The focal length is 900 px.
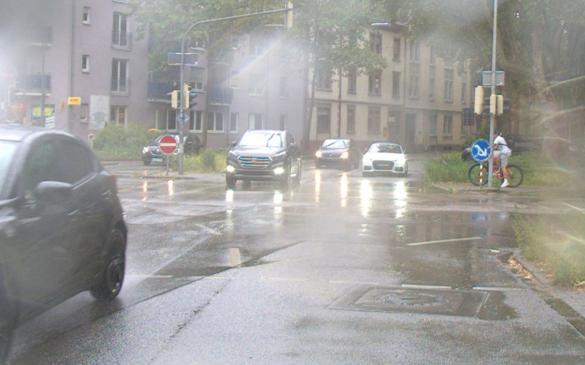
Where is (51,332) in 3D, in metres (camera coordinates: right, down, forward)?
(-1.71, 1.02, 6.73)

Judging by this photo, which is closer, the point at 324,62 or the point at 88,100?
the point at 88,100

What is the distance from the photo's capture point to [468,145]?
27.3 m

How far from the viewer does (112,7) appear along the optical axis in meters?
56.2

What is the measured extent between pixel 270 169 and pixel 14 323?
20.6 m

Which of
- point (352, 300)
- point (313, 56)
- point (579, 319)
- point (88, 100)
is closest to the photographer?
point (579, 319)

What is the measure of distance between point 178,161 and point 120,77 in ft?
92.9

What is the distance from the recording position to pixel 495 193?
2715 cm

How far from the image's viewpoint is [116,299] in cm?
805

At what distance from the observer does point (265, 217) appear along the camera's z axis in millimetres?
26573

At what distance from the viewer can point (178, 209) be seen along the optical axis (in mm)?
30378

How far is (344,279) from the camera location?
9254 millimetres

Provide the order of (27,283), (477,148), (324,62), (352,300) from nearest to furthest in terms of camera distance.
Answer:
(27,283)
(352,300)
(477,148)
(324,62)

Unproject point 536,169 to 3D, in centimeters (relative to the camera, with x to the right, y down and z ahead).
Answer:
(935, -48, 3410)

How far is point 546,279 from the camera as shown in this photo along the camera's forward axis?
9.47 m

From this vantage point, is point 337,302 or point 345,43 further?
point 345,43

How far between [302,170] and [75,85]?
2809 cm

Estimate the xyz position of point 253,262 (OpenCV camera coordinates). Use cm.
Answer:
(-43, 84, 1012)

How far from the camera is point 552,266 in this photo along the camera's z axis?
397 inches

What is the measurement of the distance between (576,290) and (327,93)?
66915 millimetres

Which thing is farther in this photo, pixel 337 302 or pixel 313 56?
pixel 313 56

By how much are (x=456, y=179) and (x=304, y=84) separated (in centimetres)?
4167

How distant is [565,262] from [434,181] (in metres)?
22.9
